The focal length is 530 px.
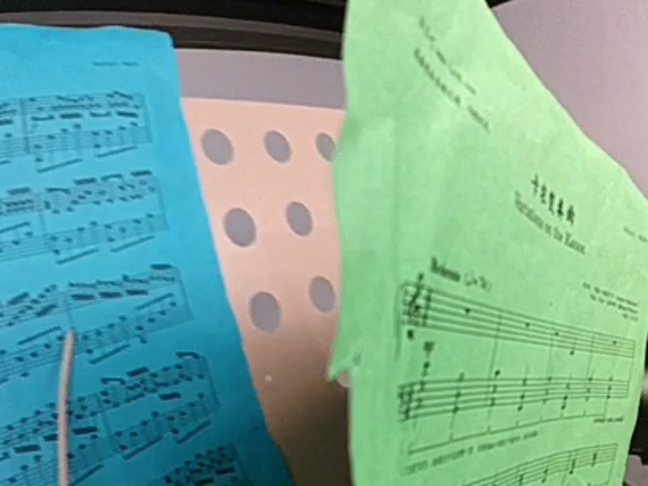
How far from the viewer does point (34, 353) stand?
0.168 m

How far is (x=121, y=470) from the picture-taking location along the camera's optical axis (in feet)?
0.576

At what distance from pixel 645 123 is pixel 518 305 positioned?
2.235ft

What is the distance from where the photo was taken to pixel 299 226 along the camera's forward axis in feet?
0.973

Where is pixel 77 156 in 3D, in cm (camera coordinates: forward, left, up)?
(19.9, 9.9, 3.6)

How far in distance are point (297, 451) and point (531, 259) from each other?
0.159m

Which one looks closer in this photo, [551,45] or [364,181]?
[364,181]

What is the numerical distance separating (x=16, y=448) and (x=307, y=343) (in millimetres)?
156

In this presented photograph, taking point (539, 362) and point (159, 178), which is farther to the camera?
point (159, 178)

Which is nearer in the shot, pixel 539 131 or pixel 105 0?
pixel 539 131

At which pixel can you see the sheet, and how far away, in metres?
(510, 356), 0.127 metres

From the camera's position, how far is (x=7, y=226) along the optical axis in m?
0.174

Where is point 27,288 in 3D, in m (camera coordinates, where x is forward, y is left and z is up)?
(0.174, 0.107, -0.013)

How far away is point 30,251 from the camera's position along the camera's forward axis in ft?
0.584

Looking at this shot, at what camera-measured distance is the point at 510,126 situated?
121mm

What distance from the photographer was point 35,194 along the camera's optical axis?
18.5 centimetres

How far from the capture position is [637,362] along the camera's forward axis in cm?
19.0

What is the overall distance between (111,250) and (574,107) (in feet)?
2.374
